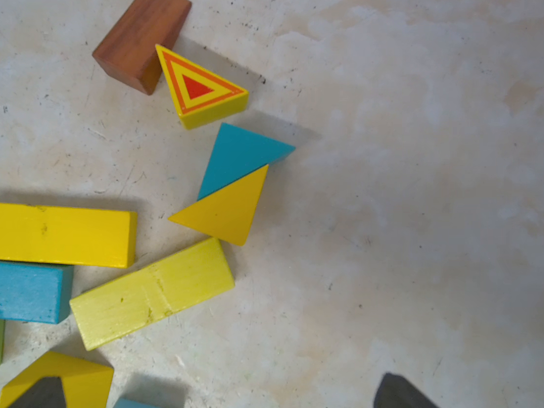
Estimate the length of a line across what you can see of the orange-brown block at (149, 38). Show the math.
True size ~ 3.2 cm
Opposite edges: (117, 22), (170, 48)
Size in pixels = sqrt((170 - 117)**2 + (48 - 22)**2) = 59 px
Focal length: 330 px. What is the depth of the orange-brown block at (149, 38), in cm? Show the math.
Distance from the camera = focal length * true size / size in pixels = 330 * 3.2 / 59 = 17.9 cm
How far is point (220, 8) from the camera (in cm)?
20.2
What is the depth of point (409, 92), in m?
0.20
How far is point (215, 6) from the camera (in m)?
0.20
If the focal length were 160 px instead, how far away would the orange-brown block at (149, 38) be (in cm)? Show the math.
Distance from the camera = focal length * true size / size in pixels = 160 * 3.2 / 59 = 8.7 cm
